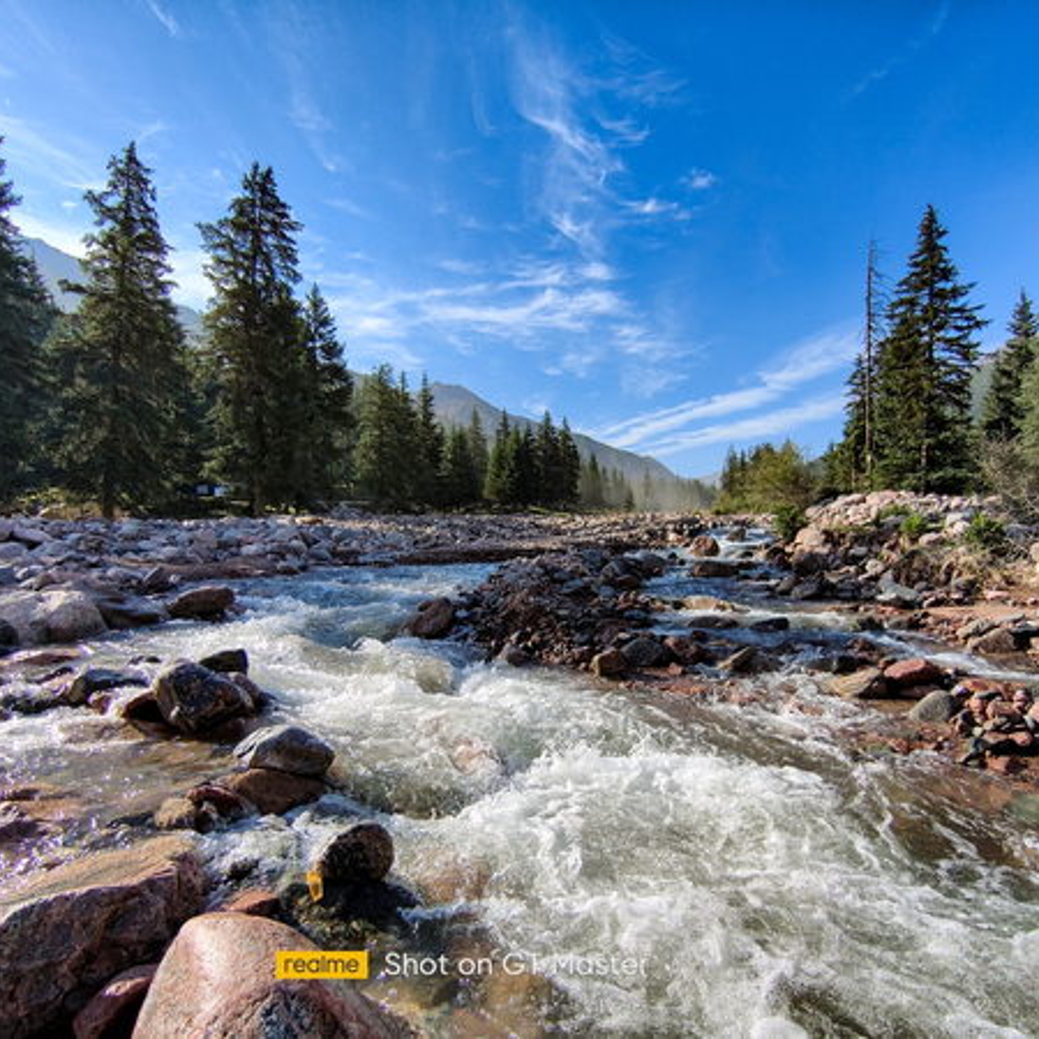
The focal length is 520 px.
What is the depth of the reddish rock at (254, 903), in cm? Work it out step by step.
Endpoints: (224, 903), (280, 910)
Physical span ~ 29.6 cm
Span in the image = sqrt((280 - 224)**2 + (910 - 903)**2) = 56 px
Depth = focal length * physical span / span in the image = 520 * 29.6 / 56 = 274.9 cm
